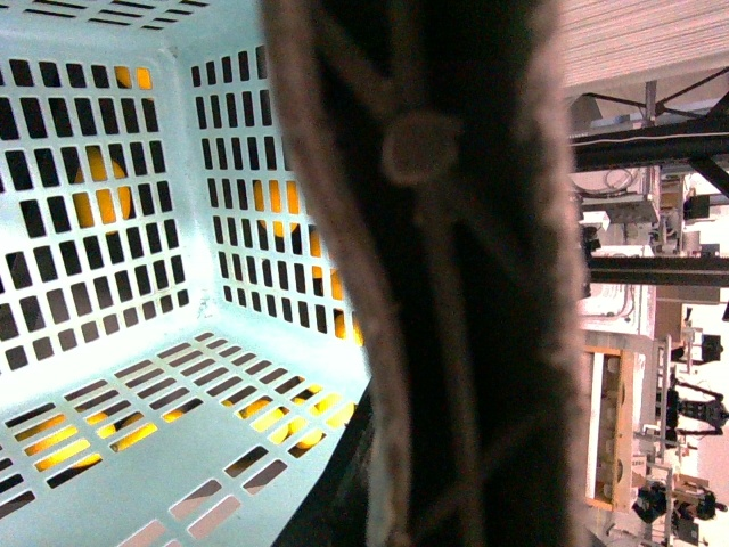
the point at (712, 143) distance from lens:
30.3 in.
